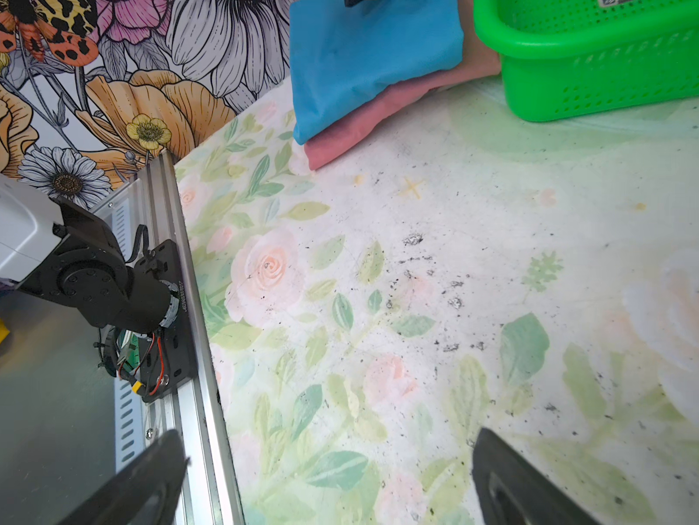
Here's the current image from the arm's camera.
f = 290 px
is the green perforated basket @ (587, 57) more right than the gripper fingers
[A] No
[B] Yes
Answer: B
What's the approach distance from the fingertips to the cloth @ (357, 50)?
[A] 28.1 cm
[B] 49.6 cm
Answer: A
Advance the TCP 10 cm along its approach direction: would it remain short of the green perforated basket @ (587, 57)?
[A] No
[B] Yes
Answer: B
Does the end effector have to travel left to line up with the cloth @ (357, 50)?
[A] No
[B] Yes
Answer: A
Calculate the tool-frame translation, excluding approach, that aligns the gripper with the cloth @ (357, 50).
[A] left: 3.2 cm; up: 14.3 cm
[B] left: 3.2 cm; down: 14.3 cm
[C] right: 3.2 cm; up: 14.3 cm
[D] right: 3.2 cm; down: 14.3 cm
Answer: C
